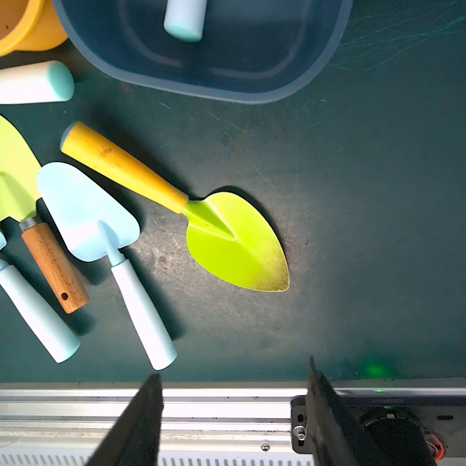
The orange-handled green shovel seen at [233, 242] is the target; the vertical direction the wooden handle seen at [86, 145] needs to travel in the image is down.
Horizontal move in the image needed to bring the orange-handled green shovel to the wooden handle: left.
